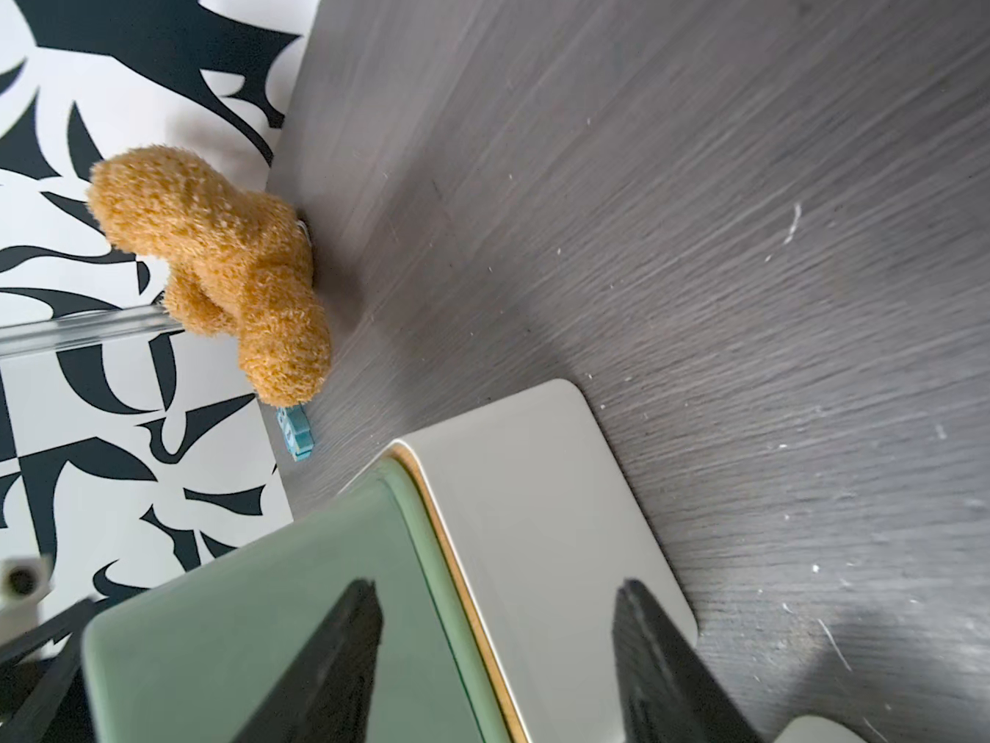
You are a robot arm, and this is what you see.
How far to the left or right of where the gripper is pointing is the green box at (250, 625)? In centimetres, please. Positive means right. -7.7
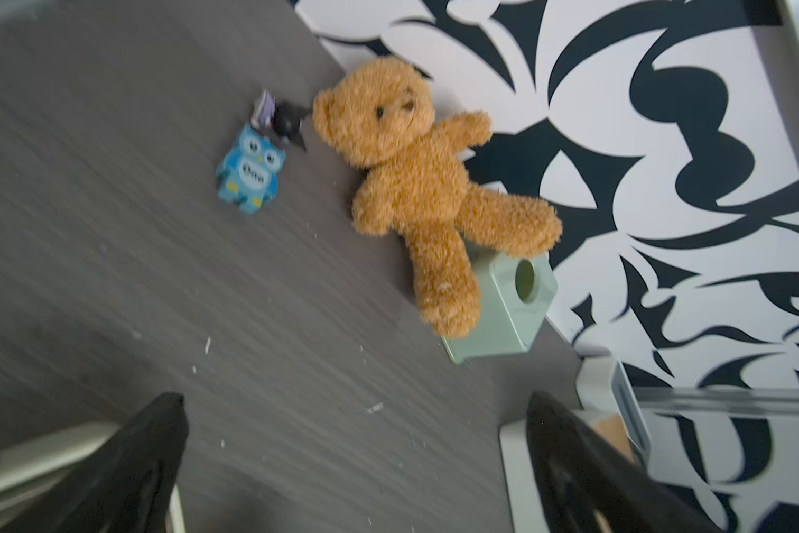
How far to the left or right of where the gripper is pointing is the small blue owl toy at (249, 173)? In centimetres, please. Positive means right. -8.8
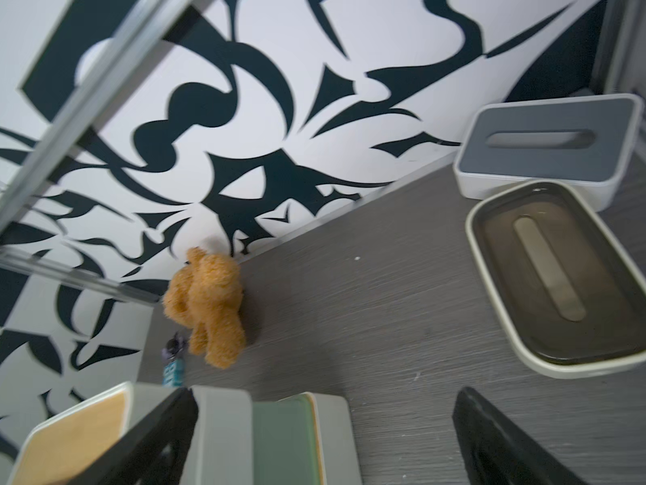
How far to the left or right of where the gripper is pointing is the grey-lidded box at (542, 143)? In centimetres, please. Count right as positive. +27.9
